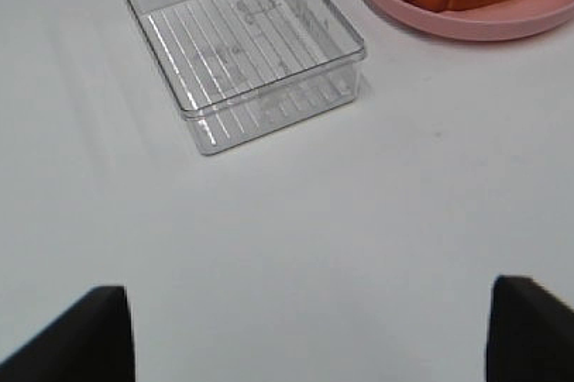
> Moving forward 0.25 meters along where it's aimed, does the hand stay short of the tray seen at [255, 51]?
yes
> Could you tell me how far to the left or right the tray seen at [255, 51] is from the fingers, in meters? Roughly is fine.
left by 0.03 meters
